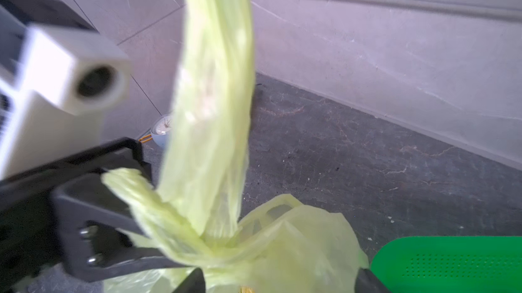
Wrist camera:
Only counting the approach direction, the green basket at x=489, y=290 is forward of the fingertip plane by 12.5 cm.
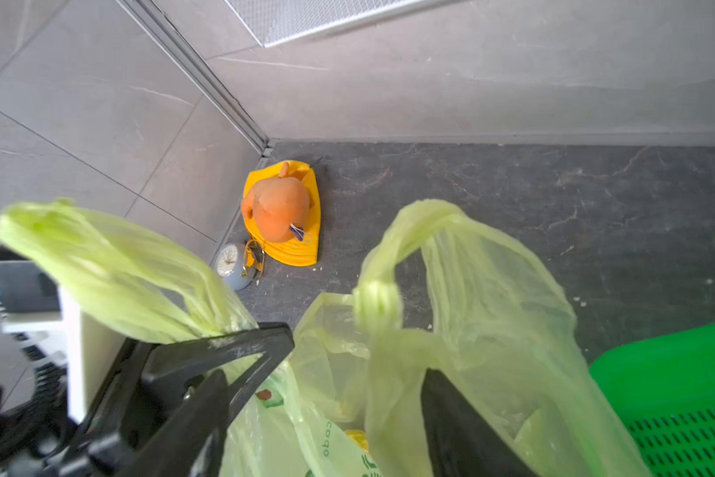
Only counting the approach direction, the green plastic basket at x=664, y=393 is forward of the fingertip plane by 10.7 cm.
